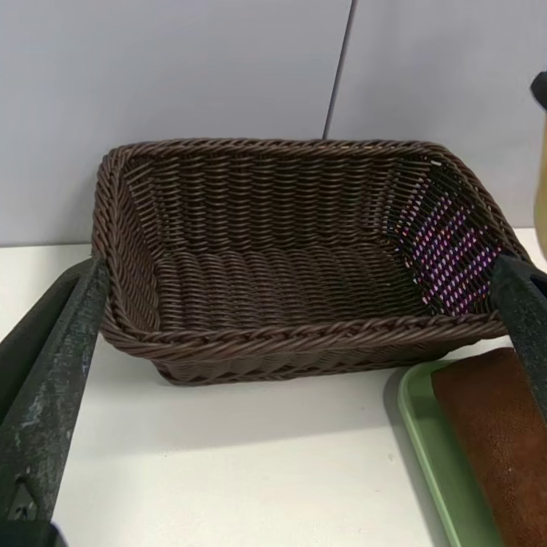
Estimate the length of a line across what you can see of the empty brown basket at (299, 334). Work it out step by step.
Actual size ≈ 19.0 cm
Opposite edges: (302, 140), (318, 374)
Size in the image = sqrt((318 - 302)^2 + (374 - 140)^2) = 235 px
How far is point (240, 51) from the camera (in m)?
0.369
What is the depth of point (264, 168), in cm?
42.8
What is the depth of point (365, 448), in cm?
36.3
